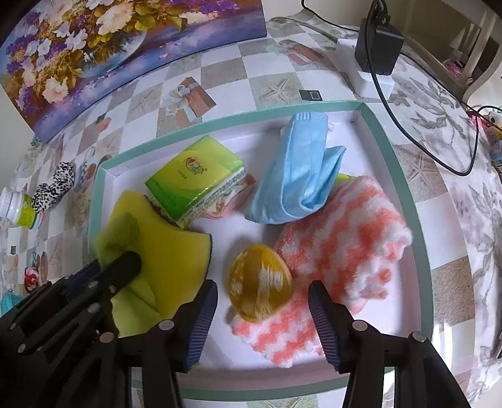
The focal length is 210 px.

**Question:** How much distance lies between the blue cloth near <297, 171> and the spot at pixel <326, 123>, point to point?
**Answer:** ~5.5cm

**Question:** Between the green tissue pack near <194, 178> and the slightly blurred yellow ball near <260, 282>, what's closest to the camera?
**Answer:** the slightly blurred yellow ball

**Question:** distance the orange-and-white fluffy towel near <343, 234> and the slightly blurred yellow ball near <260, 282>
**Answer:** ~5.8cm

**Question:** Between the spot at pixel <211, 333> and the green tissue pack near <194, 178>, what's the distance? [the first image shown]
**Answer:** ~12.5cm

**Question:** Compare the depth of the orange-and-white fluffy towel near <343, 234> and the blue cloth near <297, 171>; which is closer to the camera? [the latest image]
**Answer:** the orange-and-white fluffy towel

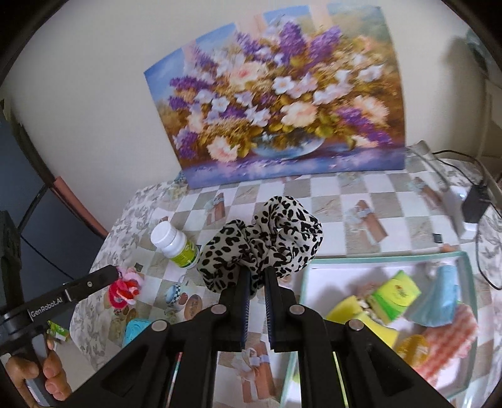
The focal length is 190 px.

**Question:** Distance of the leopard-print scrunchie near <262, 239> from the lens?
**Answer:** ~13.4cm

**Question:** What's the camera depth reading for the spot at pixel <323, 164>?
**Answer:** ~41.4cm

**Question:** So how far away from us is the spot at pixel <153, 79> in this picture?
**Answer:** ~35.8cm

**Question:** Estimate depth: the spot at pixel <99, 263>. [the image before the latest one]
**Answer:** ~12.7cm

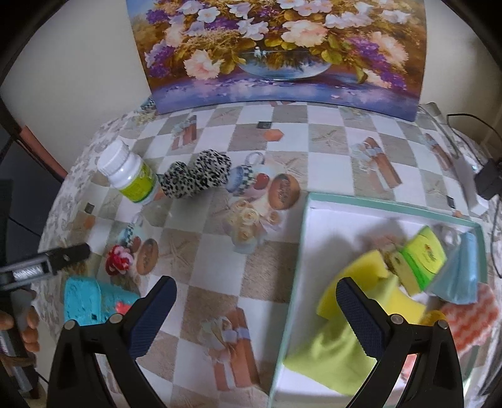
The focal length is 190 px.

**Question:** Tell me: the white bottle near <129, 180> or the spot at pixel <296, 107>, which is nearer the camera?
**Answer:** the white bottle near <129, 180>

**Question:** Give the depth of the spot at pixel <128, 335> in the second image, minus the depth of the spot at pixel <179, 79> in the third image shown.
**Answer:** -9.5cm

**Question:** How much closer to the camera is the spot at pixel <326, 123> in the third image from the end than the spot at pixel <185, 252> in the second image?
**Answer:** 20.7cm

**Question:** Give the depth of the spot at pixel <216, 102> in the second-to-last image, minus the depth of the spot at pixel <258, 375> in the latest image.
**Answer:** 22.3cm

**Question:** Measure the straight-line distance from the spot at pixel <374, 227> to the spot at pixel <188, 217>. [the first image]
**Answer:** ~11.5cm

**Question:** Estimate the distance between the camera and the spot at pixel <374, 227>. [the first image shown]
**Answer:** ~8.0cm

